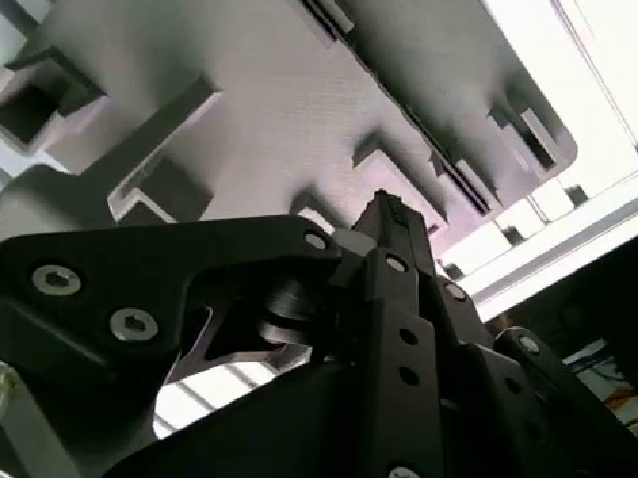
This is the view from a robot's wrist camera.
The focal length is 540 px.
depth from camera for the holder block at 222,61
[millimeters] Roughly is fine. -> 256mm
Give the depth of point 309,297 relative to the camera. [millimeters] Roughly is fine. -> 115mm
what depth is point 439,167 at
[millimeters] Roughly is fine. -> 255mm
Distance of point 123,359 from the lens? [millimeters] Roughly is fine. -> 72mm
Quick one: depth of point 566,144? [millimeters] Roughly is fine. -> 261mm
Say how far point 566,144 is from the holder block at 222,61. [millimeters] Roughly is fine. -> 172mm
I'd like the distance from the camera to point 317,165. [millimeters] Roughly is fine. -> 277mm
